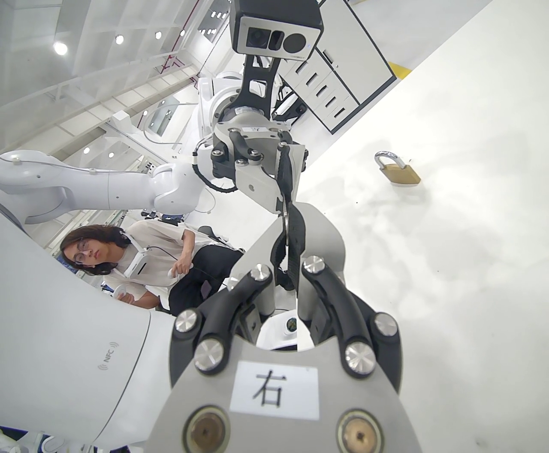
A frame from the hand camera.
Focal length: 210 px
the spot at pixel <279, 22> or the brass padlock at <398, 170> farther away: The brass padlock at <398, 170>
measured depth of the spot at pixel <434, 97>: 319 millimetres
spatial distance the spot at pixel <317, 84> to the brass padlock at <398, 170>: 1437 millimetres
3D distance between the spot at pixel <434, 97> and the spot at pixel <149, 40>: 6173 millimetres
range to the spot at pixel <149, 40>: 4199 millimetres
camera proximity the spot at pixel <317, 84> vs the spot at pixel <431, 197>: The spot at pixel <431, 197>
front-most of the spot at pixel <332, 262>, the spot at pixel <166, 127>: The spot at pixel <332, 262>
